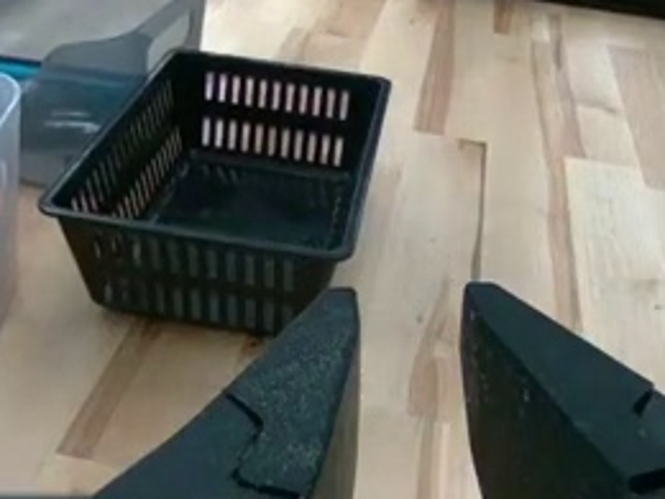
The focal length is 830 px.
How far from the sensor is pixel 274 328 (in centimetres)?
31.3

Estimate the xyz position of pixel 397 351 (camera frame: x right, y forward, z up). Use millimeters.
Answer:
(25, 329, -39)

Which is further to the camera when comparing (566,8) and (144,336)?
(566,8)

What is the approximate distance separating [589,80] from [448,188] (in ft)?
0.640

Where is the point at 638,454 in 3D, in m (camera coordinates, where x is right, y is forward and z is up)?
(0.023, 0.065, -0.016)

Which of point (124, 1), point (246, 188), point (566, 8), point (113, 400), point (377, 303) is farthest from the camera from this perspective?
point (566, 8)

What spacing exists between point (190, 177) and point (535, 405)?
0.348m

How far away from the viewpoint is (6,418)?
0.935 feet

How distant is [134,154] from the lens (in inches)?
14.30

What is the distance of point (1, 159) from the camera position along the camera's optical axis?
290 mm

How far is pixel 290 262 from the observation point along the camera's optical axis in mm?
283

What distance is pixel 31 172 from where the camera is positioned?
394 mm

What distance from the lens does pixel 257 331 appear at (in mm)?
317

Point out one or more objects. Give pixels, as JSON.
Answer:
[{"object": "black mesh basket", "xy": [228, 193]}]

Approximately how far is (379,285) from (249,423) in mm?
292

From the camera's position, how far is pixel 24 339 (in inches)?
12.42

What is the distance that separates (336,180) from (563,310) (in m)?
0.129

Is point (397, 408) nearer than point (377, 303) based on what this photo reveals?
Yes
